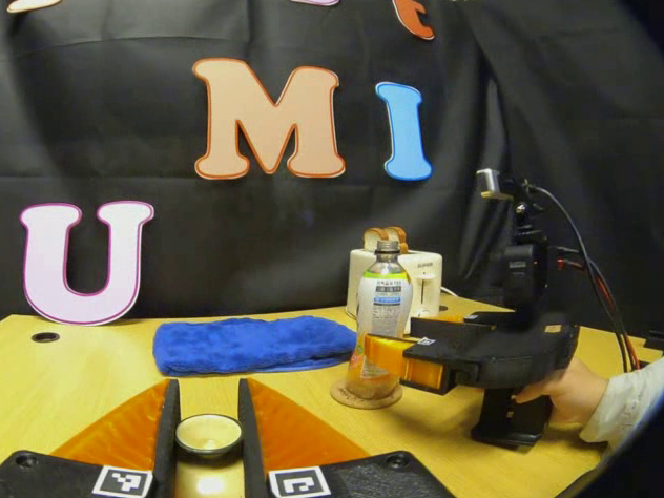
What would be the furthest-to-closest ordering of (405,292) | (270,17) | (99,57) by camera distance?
(270,17) > (99,57) > (405,292)

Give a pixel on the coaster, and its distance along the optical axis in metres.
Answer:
(364,397), 0.358 metres

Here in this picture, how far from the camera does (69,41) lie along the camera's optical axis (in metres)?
0.47

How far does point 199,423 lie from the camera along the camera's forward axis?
0.320ft

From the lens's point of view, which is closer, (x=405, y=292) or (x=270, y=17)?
(x=405, y=292)

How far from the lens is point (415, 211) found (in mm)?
879

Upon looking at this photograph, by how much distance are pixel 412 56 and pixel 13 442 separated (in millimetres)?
1286

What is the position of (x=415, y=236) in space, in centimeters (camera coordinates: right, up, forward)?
(22.5, 3.3, 88.0)

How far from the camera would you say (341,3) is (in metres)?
0.79

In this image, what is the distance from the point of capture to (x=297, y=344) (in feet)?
1.58

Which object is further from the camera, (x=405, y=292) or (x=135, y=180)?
(x=135, y=180)

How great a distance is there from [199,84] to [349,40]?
47.6cm

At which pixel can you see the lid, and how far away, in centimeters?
(209, 435), 9.1 centimeters

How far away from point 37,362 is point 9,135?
572 millimetres

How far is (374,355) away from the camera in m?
0.30

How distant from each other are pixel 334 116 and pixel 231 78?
10.44 inches

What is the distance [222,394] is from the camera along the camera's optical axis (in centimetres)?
35.8

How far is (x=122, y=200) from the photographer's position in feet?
1.93

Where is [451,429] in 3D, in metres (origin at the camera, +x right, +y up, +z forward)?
(0.146, -0.208, 0.295)
